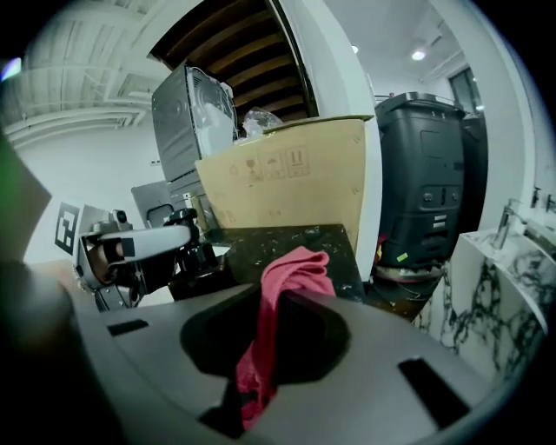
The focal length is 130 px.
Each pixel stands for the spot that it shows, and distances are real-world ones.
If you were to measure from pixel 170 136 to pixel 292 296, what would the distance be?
3.839ft

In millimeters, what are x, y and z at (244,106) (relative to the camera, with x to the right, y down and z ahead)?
(-376, -1615, 1484)

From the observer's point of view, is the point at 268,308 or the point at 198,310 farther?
the point at 268,308

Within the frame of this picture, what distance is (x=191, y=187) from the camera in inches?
32.32

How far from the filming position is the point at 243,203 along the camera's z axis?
0.411m

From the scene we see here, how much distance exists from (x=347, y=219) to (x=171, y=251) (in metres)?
0.388

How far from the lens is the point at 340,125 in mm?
226

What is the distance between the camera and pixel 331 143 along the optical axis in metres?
0.253

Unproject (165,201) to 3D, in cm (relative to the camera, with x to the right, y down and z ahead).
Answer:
(-181.2, -34.0, 188.3)

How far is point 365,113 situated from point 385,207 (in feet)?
1.589

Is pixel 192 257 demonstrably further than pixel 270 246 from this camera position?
No

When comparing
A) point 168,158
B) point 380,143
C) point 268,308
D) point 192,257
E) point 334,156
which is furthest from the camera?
point 168,158

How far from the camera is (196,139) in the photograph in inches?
26.54

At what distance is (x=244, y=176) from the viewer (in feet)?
1.175

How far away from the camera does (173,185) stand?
0.885 metres

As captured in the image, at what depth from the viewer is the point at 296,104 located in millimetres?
1434

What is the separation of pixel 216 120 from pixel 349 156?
0.931 m
